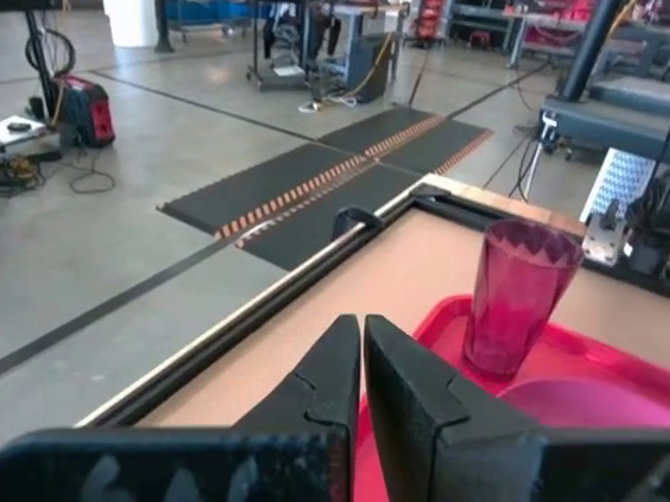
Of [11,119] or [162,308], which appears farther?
[11,119]

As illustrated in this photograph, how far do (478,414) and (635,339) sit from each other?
641 millimetres

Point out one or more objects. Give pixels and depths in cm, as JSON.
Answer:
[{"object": "cup", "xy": [514, 293], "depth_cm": 42.0}]

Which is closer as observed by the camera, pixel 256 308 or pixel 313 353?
pixel 313 353

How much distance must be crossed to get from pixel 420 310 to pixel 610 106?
2.479 ft

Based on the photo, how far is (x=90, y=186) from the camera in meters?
2.75

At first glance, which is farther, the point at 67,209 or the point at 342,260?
the point at 67,209

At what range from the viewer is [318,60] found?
4951 millimetres

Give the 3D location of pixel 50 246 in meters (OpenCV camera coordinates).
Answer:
(-1.416, -0.024, 2.193)

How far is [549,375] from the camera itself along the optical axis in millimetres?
504

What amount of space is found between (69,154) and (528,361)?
3.44 meters

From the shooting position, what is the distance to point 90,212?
2490mm

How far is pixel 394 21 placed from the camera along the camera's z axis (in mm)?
4890

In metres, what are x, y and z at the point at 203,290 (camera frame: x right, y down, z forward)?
(-0.593, 0.179, 2.007)

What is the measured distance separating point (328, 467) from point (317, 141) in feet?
12.33

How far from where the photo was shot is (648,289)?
26.61 inches

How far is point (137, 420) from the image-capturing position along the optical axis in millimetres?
419

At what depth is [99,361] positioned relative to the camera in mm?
1614
